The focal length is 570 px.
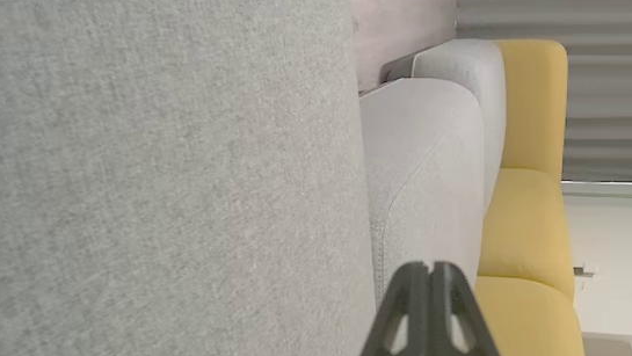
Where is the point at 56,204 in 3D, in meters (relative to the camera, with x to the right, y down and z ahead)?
(-0.064, 0.007, 0.155)

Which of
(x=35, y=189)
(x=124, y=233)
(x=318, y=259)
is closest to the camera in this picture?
(x=35, y=189)

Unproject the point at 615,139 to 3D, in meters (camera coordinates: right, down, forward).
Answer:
(1.868, -0.257, 3.323)

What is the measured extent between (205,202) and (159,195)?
0.084 feet

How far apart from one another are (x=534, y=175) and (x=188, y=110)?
262.9 cm

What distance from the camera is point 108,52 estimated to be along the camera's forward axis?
174 mm

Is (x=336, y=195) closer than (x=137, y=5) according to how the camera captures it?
No

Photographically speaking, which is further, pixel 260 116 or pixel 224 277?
pixel 260 116

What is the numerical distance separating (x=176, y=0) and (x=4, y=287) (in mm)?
107

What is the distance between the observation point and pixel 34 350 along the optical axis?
148 mm

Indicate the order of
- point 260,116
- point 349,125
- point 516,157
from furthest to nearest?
point 516,157 → point 349,125 → point 260,116

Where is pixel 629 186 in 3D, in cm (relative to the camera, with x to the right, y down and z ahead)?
(195.7, 3.5, 328.8)

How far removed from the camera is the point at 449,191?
3.048ft

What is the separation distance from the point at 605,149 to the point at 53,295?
3.729m

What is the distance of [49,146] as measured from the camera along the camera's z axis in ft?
0.507

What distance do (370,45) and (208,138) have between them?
1560 mm

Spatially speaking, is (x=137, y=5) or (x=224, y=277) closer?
(x=137, y=5)

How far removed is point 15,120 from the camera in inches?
5.76

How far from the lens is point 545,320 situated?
4.594 ft

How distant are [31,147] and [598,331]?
2.061 metres

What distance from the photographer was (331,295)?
33.4 centimetres

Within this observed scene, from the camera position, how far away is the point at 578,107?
11.011 ft

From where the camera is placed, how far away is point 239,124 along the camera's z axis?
0.238 m
